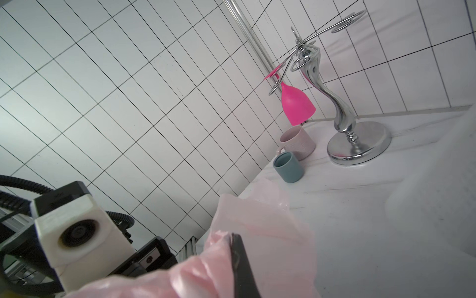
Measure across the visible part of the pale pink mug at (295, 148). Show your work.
True size ≈ 11.6 cm
Opposite edges: (283, 133), (303, 158)
Size in pixels = √((303 − 283)² + (158 − 133)²) = 32 px
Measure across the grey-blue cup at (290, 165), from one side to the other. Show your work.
True size ≈ 7.1 cm
Opposite edges: (279, 174), (298, 160)
Size in pixels = √((298 − 279)² + (174 − 160)²) = 24 px
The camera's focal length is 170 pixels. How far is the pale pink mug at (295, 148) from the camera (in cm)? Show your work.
Distance = focal length × true size ÷ size in pixels = 170 × 11.6 ÷ 32 = 61.6 cm
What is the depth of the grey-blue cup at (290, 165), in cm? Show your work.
Distance = focal length × true size ÷ size in pixels = 170 × 7.1 ÷ 24 = 50.3 cm
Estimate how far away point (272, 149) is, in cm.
80.9
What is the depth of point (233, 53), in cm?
71.3
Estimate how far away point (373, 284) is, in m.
0.255
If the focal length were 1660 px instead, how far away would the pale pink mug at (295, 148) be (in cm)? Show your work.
Distance = focal length × true size ÷ size in pixels = 1660 × 11.6 ÷ 32 = 601.8 cm
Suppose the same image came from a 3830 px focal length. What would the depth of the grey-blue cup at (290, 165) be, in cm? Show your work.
Distance = focal length × true size ÷ size in pixels = 3830 × 7.1 ÷ 24 = 1133.0 cm
